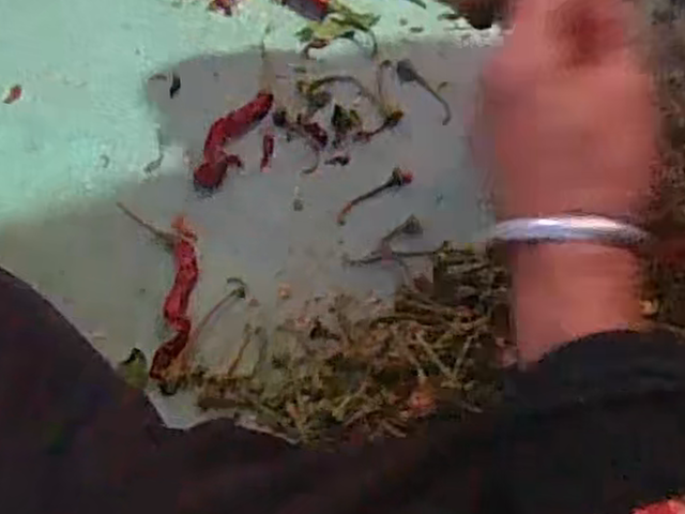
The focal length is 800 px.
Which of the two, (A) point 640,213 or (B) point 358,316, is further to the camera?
(B) point 358,316

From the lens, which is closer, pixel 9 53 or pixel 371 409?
pixel 371 409

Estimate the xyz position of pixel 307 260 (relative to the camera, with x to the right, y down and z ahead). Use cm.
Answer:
(-1.9, 0.2, 44.6)

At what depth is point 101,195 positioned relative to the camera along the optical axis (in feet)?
1.479

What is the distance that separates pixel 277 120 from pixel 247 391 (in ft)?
0.522

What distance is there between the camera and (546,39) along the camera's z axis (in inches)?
10.66

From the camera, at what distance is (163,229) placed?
17.50 inches

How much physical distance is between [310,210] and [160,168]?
89 millimetres

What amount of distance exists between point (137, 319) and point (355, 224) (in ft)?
0.426

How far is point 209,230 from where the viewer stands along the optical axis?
17.59 inches

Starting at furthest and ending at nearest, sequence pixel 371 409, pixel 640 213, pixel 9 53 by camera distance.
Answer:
pixel 9 53 > pixel 371 409 > pixel 640 213

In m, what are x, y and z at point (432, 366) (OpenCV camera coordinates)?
(0.044, 0.054, 0.392)

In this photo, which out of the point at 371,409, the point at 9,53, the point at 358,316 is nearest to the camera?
the point at 371,409

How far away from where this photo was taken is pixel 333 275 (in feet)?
1.454

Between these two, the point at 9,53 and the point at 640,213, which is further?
the point at 9,53

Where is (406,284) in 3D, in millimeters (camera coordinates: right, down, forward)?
(35, 15, 437)

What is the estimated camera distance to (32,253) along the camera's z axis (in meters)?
0.437

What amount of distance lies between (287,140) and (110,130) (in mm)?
102

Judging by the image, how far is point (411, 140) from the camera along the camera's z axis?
1.545ft

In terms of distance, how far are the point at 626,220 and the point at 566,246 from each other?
2.2 centimetres

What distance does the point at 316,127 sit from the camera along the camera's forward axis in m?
0.469

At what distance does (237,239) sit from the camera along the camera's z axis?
0.446 m

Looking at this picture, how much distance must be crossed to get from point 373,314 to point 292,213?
0.245ft
